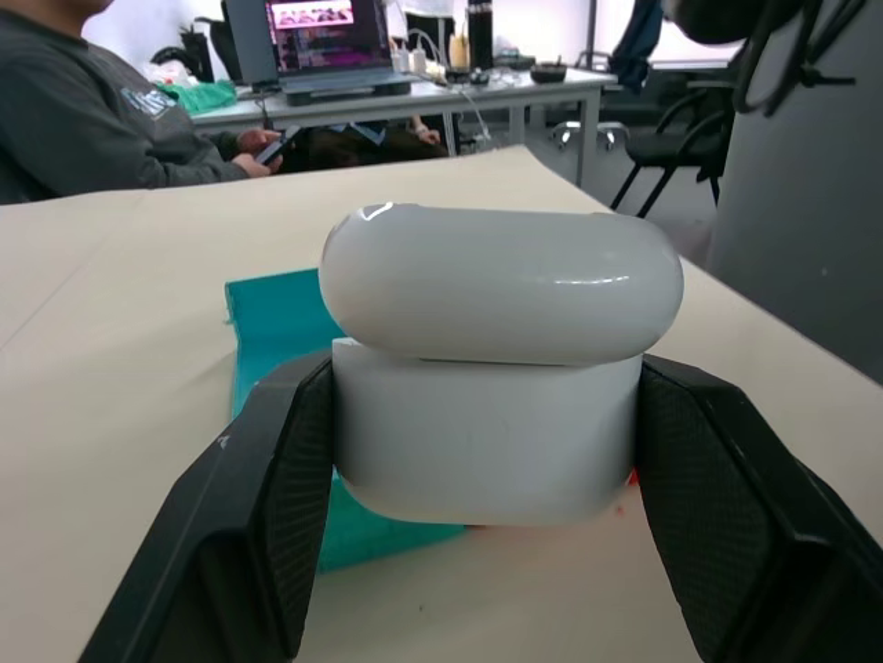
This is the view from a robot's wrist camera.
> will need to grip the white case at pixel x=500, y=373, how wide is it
Approx. 50 mm
